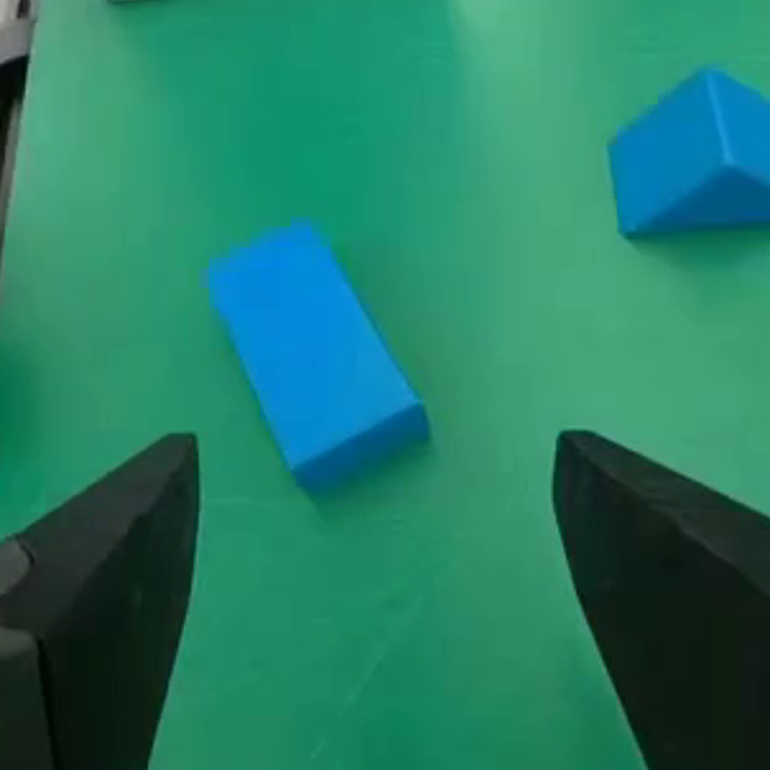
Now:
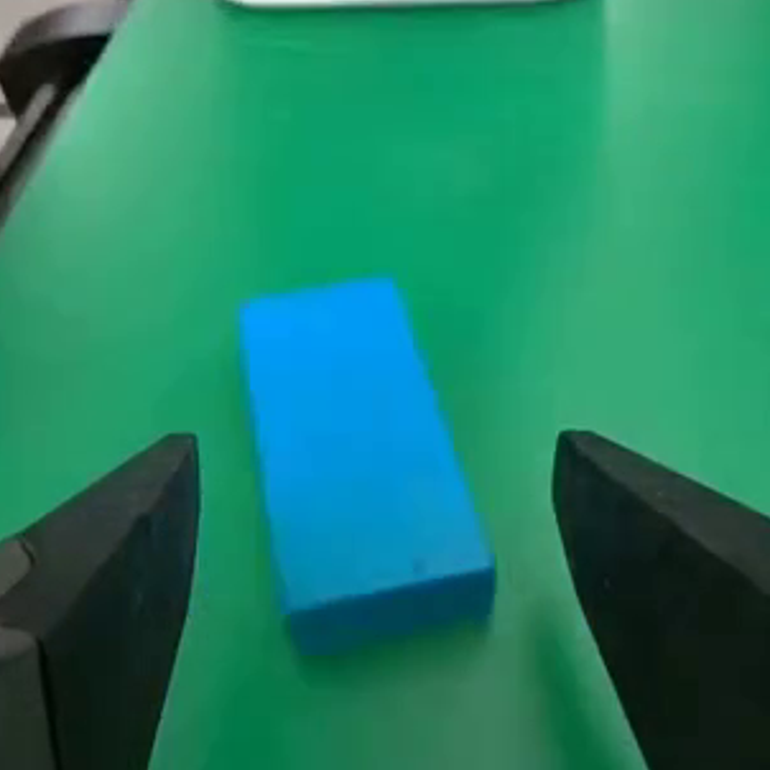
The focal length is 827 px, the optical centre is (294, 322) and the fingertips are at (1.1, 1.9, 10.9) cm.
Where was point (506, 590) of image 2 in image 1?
[436, 417]
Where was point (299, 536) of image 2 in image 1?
[287, 421]
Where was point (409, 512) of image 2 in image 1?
[357, 382]
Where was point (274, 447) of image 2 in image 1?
[256, 371]
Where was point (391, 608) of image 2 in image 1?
[359, 448]
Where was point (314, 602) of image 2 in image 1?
[307, 460]
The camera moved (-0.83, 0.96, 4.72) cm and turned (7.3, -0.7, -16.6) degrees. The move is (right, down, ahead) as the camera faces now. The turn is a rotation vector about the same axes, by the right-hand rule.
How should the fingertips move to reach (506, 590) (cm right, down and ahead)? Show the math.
Same point in image 1: (436, 417)
Lens distortion: small
With the camera's turn undone = (436, 417) rotated by (-7.3, 0.7, 16.6) degrees = (401, 564)
Parallax in x = 401 − 506 = -105 px
Pixels from centre = 401 − 294 = 107 px
Depth = (focal length × move right − pixels from centre × move ahead) / parallax = (827 × (-0.83) − 107 × 4.72) / (-105) = (-686.41 − 505.04) / (-105) = -1191.45 / (-105) = 11.3 cm
Right of the camera = (x − centre x) × depth / focal length = (506 − 294) × 11.3 / 827 = 2.9 cm
Down from the camera = (y − centre y) × depth / focal length = (590 − 322) × 11.3 / 827 = 3.7 cm
Offset = (right, down, depth) − fingertips = (2.9, 3.7, 11.3) − (1.1, 1.9, 10.9) = (1.8, 1.8, 0.4) cm
Between the fingers? no
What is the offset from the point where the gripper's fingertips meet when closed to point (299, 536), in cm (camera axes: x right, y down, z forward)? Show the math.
Same point in image 1: (287, 421)
Lens distortion: small
With the camera's turn undone = (287, 421) rotated by (-7.3, 0.7, 16.6) degrees = (253, 524)
Parallax in x = 253 − 299 = -46 px
Pixels from centre = 253 − 294 = -41 px
Depth = (focal length × move right − pixels from centre × move ahead) / parallax = (827 × (-0.83) − (-41) × 4.72) / (-46) = (-686.41 − (-193.52)) / (-46) = -492.89 / (-46) = 10.7 cm
Right of the camera = (x − centre x) × depth / focal length = (299 − 294) × 10.7 / 827 = 0.1 cm
Down from the camera = (y − centre y) × depth / focal length = (536 − 322) × 10.7 / 827 = 2.8 cm
Offset = (right, down, depth) − fingertips = (0.1, 2.8, 10.7) − (1.1, 1.9, 10.9) = (-1.0, 0.9, -0.2) cm
Between the fingers? yes
